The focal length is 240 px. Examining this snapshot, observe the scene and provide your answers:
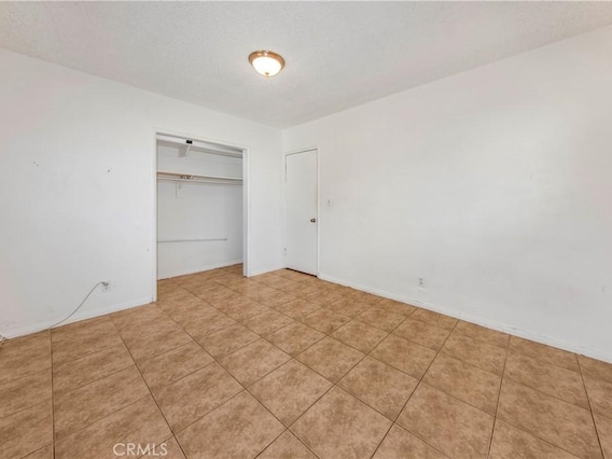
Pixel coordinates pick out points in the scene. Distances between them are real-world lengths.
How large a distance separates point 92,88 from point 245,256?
114 inches

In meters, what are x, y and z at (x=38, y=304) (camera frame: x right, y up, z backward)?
(-2.75, -0.78, -2.53)

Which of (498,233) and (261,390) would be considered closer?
(261,390)

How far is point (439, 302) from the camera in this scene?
2.77m

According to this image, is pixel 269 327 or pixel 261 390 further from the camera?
pixel 269 327

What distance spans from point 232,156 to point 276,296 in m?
3.06

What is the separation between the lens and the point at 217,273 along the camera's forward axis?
4.58 m

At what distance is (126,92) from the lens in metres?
2.95

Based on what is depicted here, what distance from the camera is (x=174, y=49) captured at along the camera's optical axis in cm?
224

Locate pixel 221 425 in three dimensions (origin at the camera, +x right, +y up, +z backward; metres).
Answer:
(-0.50, -1.17, -1.42)

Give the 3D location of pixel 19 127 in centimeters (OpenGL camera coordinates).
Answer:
(-277, 99, -239)

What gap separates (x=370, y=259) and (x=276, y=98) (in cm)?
259

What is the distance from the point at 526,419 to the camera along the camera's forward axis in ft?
4.60

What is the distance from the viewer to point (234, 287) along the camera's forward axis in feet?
12.3

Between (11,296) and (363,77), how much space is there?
428cm

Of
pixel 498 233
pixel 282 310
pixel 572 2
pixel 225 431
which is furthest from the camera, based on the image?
pixel 282 310

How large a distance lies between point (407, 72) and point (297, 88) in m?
1.28

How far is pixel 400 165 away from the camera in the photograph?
3020 millimetres

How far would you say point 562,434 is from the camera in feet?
4.28

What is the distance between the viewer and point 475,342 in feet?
7.18

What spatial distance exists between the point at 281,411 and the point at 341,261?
2.50 metres

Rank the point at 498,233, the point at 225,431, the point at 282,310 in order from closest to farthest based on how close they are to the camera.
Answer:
the point at 225,431
the point at 498,233
the point at 282,310

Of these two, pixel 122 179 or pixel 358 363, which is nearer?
pixel 358 363
